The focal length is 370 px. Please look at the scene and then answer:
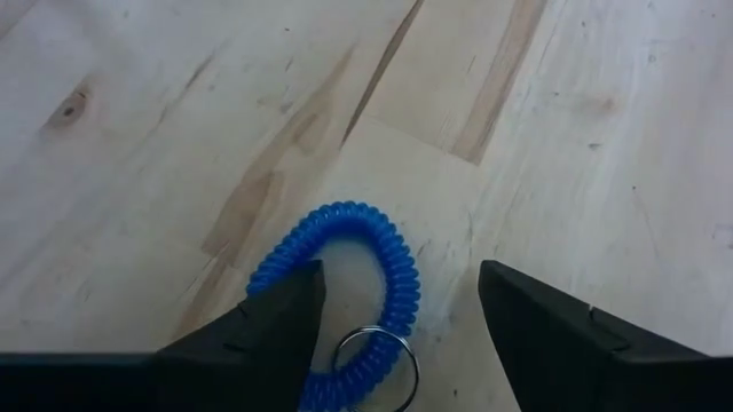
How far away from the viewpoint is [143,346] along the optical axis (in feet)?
0.325

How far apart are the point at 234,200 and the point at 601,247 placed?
116mm

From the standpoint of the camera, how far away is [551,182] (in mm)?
122

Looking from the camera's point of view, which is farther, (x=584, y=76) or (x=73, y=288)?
(x=584, y=76)

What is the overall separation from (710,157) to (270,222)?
0.500 feet

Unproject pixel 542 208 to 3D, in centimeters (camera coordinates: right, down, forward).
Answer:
(5.6, 0.0, 11.9)

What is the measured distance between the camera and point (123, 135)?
115 mm

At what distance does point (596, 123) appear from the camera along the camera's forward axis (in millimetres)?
129

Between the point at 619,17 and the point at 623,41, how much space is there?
1.1 centimetres

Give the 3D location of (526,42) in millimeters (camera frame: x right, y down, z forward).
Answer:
(58, -62, 136)

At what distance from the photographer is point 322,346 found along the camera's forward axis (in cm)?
10.2

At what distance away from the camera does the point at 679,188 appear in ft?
0.409

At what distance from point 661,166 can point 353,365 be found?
12.3cm

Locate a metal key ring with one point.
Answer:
[376, 357]

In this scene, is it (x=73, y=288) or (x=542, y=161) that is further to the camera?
(x=542, y=161)

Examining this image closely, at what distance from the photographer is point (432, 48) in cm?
13.2

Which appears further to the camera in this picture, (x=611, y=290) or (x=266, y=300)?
(x=611, y=290)

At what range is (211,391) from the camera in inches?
1.80
